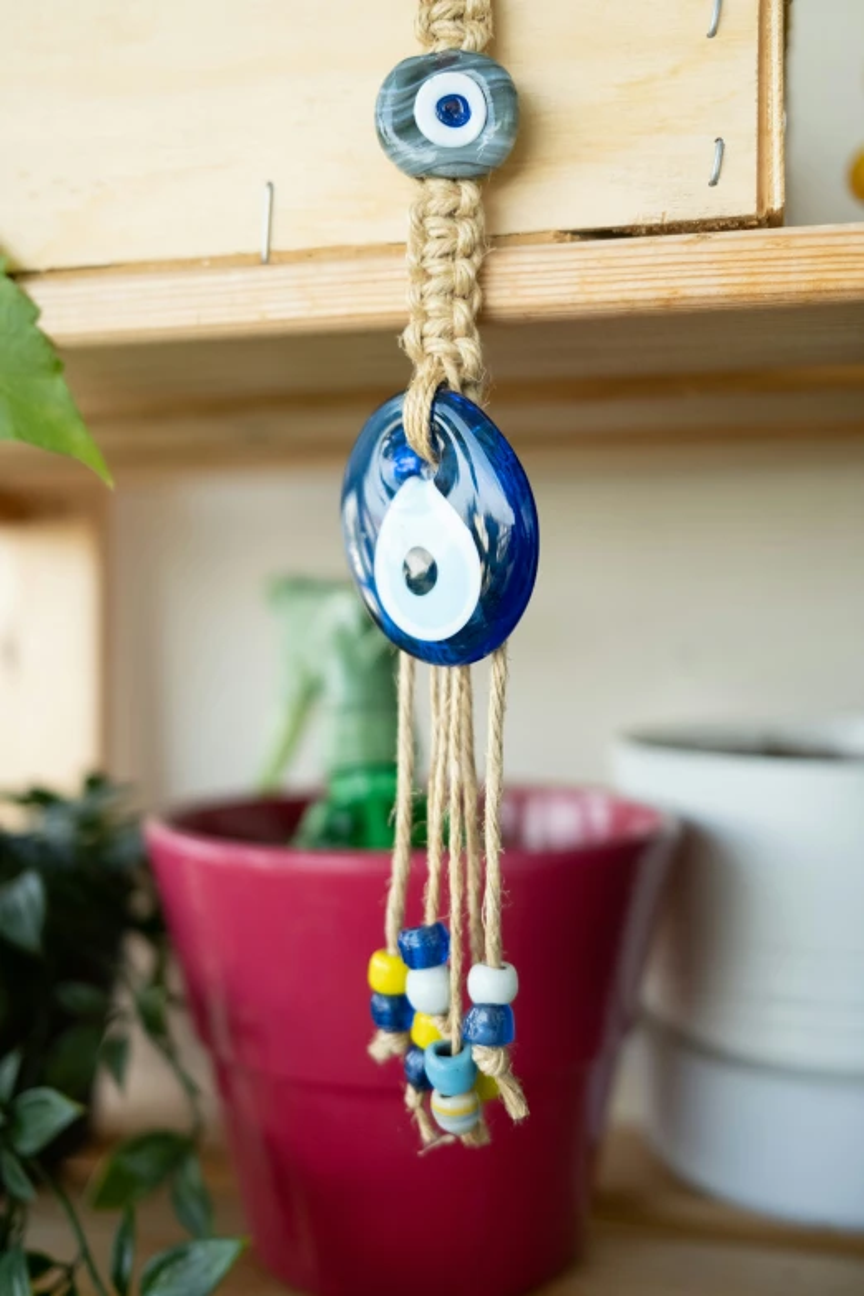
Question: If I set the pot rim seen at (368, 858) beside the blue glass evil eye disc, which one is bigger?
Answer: The pot rim comes out bigger.

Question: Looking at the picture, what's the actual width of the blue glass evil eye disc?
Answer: 4.6 cm

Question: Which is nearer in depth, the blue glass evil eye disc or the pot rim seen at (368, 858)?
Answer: The blue glass evil eye disc is nearer.

